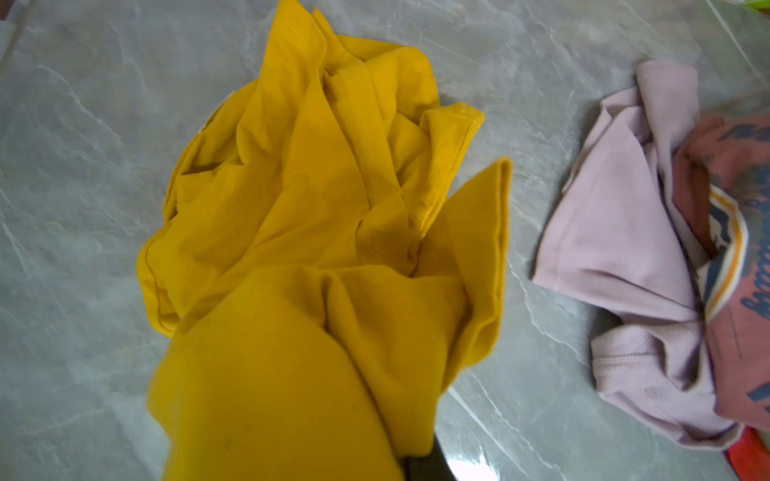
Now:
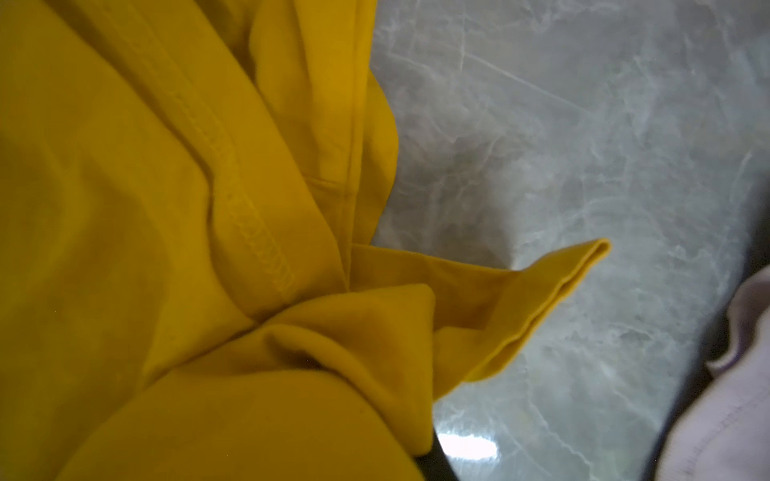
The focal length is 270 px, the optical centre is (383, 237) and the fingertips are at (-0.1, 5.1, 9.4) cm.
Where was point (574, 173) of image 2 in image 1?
[478, 92]
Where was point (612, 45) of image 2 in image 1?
[493, 38]
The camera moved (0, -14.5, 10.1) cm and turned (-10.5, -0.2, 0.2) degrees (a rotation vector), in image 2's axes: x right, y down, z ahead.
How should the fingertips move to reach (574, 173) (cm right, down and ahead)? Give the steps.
In image 1: (478, 92)
Lens distortion: small, but non-square pixels can throw off triangulation
Depth ≈ 12.8 cm
Right of the camera ≈ 9.1 cm
Down from the camera ≈ -2.8 cm
From the fingertips = (right, down, depth) - fingertips = (9.1, -2.8, 12.8) - (-0.1, 5.1, 9.4) = (9.2, -7.9, 3.4) cm
Is that point where the fingertips would close? no
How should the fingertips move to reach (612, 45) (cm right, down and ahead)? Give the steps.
In image 1: (493, 38)
Lens distortion: small
Without the rotation = (493, 38) rotated by (10.5, 0.2, -0.2) degrees = (513, -52)
Disparity in x = 513 - 612 = -99 px
Pixels from centre = 513 - 383 = 130 px
Depth = (focal length × move right - pixels from centre × move ahead) / disparity = (270 × 0 - 130 × 10.1) / (-99) = (0 - 1313) / (-99) = -1313 / (-99) = 13.3 cm
Right of the camera ≈ 11.3 cm
Down from the camera ≈ -8.9 cm
From the fingertips = (right, down, depth) - fingertips = (11.3, -8.9, 13.3) - (-0.1, 5.1, 9.4) = (11.4, -14.0, 3.9) cm
Is that point where the fingertips would close? no
